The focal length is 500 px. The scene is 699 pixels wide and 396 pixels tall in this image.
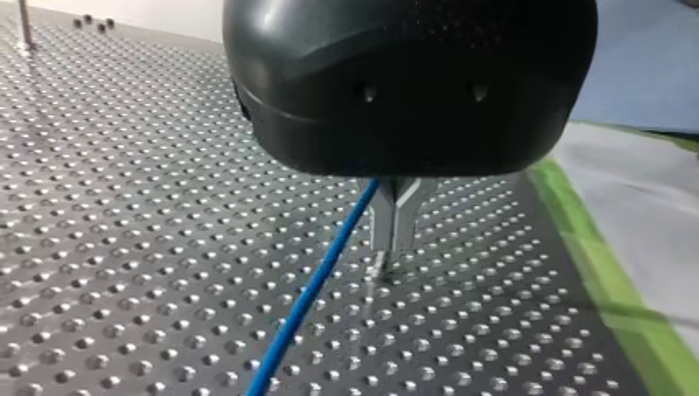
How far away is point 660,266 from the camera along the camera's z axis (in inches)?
16.41

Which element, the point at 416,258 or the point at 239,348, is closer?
the point at 239,348

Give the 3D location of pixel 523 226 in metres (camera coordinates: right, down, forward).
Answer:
(0.142, 0.011, 0.424)

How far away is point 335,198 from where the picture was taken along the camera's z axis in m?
0.402

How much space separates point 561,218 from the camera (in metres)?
0.450

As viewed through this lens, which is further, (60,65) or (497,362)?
(60,65)

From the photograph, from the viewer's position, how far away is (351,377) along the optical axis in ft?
0.835

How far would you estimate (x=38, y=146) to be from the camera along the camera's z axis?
1.261 ft

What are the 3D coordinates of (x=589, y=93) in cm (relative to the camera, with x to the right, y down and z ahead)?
(37.2, -19.1, 80.0)

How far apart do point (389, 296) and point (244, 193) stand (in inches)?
5.63

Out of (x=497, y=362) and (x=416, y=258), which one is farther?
(x=416, y=258)

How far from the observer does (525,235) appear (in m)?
0.412

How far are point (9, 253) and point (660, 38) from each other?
1.047m

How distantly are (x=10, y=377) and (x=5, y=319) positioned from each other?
3.8 cm

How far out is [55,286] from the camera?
269 mm

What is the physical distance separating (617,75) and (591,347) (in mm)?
676

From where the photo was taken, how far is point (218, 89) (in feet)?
1.814
